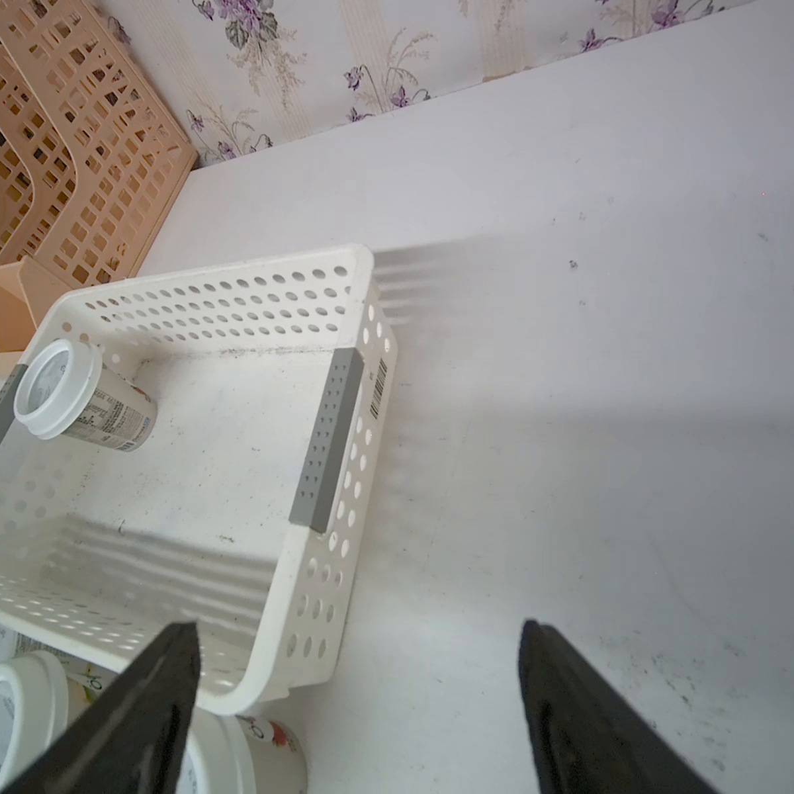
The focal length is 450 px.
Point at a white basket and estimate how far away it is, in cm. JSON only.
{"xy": [114, 544], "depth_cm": 33.3}
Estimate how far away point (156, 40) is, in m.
0.502
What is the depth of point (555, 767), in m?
0.081
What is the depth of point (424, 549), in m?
0.239
